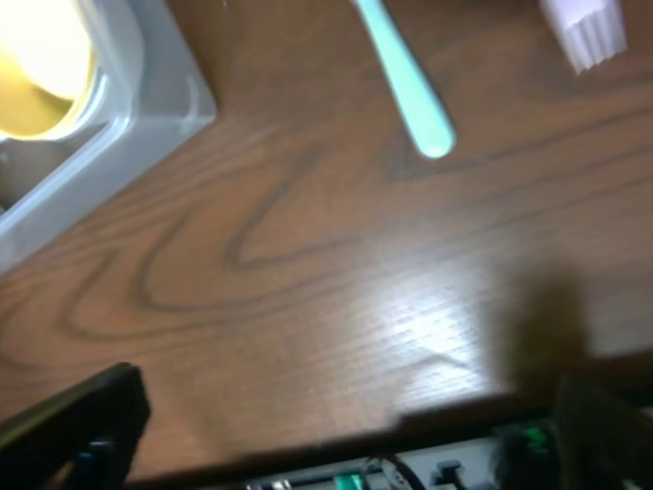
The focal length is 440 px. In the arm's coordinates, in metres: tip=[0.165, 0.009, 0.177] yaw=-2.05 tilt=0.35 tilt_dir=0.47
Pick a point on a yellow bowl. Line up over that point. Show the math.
Yellow bowl: pixel (17, 52)
Spot straight below the gripper: (435, 233)
Error right in the image ~ -0.275 m
Error up in the image ~ 0.114 m
Image right, in the arm's axes = (cos(yaw), sin(yaw)) = (cos(-2.05), sin(-2.05)) = (-0.461, -0.887)
Image up, in the arm's axes = (-sin(yaw), cos(yaw)) = (0.887, -0.461)
Move = error right * image right + error up * image up = -0.275 * (-0.461, -0.887) + 0.114 * (0.887, -0.461) = (0.228, 0.191) m
New position = tip + move = (0.165, 0.009) + (0.228, 0.191) = (0.393, 0.200) m
Distance to move = sqrt(0.228**2 + 0.191**2) = 0.297 m
Lined up to begin with (within 0.02 m)? 0.297 >= 0.02, so no
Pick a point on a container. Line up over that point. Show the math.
Container: pixel (159, 109)
Spot straight below the gripper: (435, 233)
Error right in the image ~ -0.145 m
Error up in the image ~ 0.072 m
Image right, in the arm's axes = (cos(yaw), sin(yaw)) = (cos(-2.05), sin(-2.05)) = (-0.461, -0.887)
Image up, in the arm's axes = (-sin(yaw), cos(yaw)) = (0.887, -0.461)
Move = error right * image right + error up * image up = -0.145 * (-0.461, -0.887) + 0.072 * (0.887, -0.461) = (0.131, 0.095) m
New position = tip + move = (0.165, 0.009) + (0.131, 0.095) = (0.296, 0.104) m
Distance to move = sqrt(0.131**2 + 0.095**2) = 0.162 m
Lined up to begin with (within 0.02 m)? 0.162 >= 0.02, so no
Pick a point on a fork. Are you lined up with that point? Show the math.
Fork: pixel (585, 21)
Spot straight below the gripper: (435, 233)
Error right in the image ~ 0.070 m
Error up in the image ~ 0.115 m
Image right, in the arm's axes = (cos(yaw), sin(yaw)) = (cos(-2.05), sin(-2.05)) = (-0.461, -0.887)
Image up, in the arm's axes = (-sin(yaw), cos(yaw)) = (0.887, -0.461)
Move = error right * image right + error up * image up = 0.070 * (-0.461, -0.887) + 0.115 * (0.887, -0.461) = (0.070, -0.115) m
New position = tip + move = (0.165, 0.009) + (0.070, -0.115) = (0.235, -0.106) m
Distance to move = sqrt(0.070**2 + (-0.115)**2) = 0.135 m
Lined up (within 0.02 m)? 0.135 >= 0.02, so no
